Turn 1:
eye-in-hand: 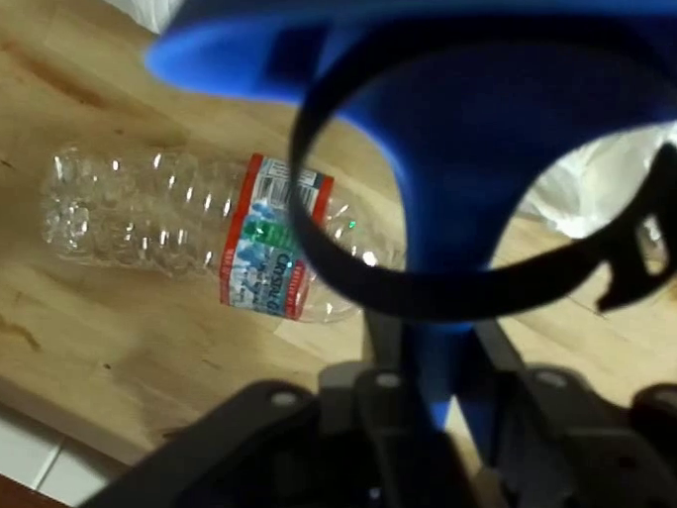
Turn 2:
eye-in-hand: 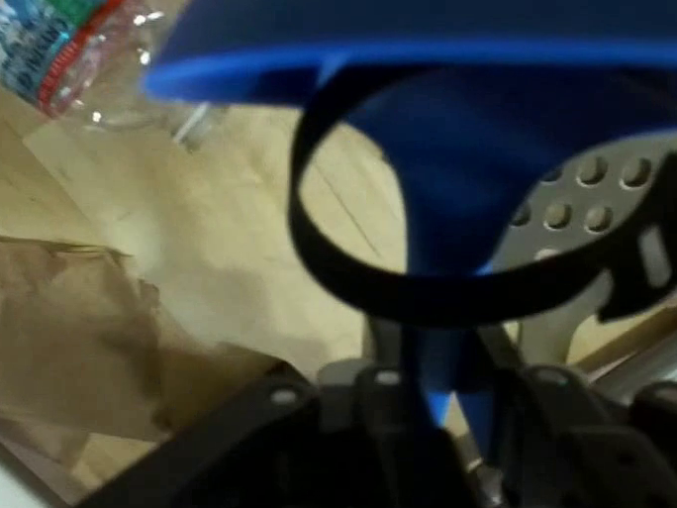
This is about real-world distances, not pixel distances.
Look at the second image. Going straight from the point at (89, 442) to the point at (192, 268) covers 17.0cm.
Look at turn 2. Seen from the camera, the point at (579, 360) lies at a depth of 37.5cm.
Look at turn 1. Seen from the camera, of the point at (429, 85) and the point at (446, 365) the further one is the point at (446, 365).
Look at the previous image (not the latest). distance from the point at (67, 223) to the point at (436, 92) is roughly 28.3cm
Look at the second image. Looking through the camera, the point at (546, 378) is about 13.0cm away.
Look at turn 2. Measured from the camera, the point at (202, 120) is 28.7cm away.
